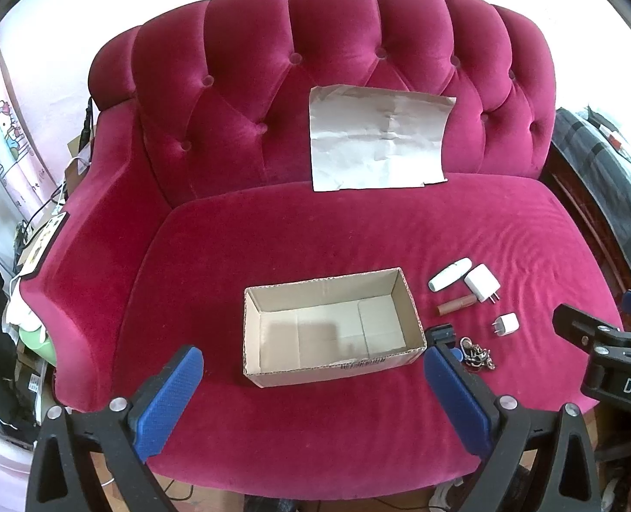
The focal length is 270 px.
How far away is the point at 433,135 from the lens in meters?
0.517

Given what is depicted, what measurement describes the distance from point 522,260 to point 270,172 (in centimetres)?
56.6

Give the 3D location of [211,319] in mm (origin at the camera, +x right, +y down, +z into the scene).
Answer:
(-163, 99, 389)

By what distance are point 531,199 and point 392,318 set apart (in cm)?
51.3

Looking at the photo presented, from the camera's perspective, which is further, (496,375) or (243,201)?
(243,201)

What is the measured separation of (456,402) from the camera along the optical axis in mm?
76

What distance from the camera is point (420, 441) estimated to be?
0.856 feet

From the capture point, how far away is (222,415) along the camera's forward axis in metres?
0.298

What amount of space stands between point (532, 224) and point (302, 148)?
0.544 meters

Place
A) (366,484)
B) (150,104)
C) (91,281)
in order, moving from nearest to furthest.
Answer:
1. (366,484)
2. (91,281)
3. (150,104)

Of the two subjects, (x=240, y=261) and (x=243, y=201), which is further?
(x=243, y=201)

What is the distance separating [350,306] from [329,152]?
0.328m

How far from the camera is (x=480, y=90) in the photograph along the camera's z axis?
0.441 m

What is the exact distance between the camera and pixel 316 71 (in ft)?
1.455

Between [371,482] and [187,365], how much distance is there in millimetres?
303

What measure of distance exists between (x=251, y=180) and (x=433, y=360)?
0.574 metres

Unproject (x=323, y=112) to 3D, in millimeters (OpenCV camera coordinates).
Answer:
(16, -285, 476)

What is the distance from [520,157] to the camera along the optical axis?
0.538m

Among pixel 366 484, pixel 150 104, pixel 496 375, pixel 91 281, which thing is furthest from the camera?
pixel 150 104

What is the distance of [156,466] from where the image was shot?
24.7 cm

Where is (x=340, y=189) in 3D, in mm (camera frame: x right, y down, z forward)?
(52, -142, 550)

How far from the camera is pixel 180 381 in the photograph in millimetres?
85

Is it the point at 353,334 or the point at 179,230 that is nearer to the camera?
the point at 353,334
